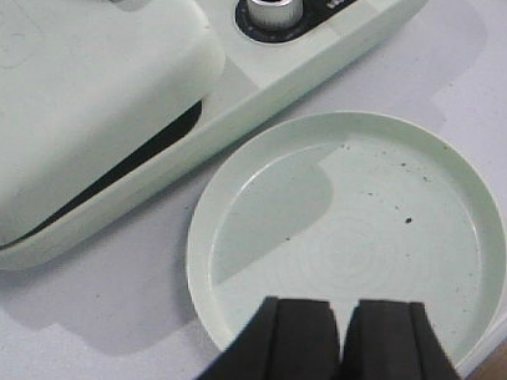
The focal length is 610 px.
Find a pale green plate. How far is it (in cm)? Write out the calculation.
Location: (341, 208)
Endpoints: (191, 224), (505, 244)
Size in the image = √((505 − 191)² + (244 − 224)²) = 315 px
True size ≈ 18.5 cm
Distance from the camera = focal length × true size / size in the image = 610 × 18.5 / 315 = 35.8 cm
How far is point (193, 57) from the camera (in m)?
0.307
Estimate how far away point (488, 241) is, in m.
0.365
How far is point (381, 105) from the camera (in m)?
0.425
